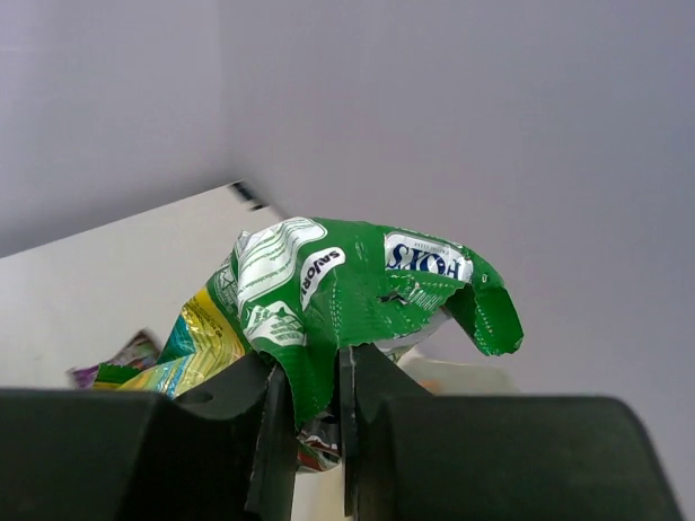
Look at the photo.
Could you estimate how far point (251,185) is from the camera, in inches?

Approx. 39.7 inches.

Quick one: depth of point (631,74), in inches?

Approx. 15.0 inches.

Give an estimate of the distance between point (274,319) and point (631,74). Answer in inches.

Approx. 16.3 inches.

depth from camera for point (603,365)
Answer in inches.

Approx. 20.1 inches.

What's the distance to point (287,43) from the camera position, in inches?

Approx. 27.9 inches.

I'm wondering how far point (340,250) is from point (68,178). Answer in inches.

Approx. 34.8 inches.

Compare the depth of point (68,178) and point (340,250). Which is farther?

Point (68,178).

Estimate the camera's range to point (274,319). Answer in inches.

Approx. 4.4 inches.

